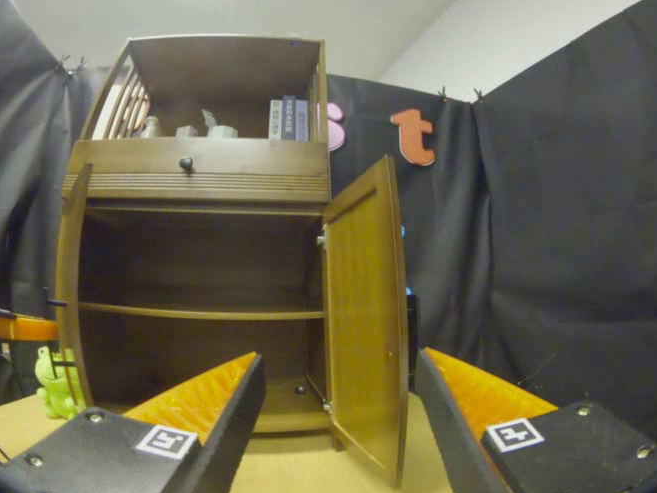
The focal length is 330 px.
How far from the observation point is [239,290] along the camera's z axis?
911 millimetres

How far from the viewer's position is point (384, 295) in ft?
1.234

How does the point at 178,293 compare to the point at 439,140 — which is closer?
the point at 178,293

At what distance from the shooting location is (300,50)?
80.2cm

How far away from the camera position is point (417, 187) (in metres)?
1.179

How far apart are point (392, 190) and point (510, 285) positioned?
94.2 centimetres

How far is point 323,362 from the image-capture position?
0.642 m

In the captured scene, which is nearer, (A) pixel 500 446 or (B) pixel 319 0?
(A) pixel 500 446

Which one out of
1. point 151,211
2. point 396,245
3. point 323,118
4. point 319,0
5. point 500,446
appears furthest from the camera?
point 319,0

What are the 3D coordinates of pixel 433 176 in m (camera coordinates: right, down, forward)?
(0.421, -0.313, 1.206)

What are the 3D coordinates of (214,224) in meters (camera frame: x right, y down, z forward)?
(-0.269, -0.056, 0.721)

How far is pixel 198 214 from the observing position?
59.7 cm

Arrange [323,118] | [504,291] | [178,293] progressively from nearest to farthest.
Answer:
[323,118], [178,293], [504,291]

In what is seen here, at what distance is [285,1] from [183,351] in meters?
2.611

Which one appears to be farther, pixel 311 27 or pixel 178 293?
pixel 311 27

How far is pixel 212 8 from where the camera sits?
1.684 metres

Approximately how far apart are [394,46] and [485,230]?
232.9 cm

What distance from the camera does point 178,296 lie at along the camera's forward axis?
33.74 inches

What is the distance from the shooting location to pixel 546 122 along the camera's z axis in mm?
927

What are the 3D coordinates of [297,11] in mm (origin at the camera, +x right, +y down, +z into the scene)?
(-260, -2073, 1868)

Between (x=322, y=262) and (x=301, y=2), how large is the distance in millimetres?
2425

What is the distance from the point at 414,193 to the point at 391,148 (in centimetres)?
22.2

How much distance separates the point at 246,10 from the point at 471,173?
2.190 meters
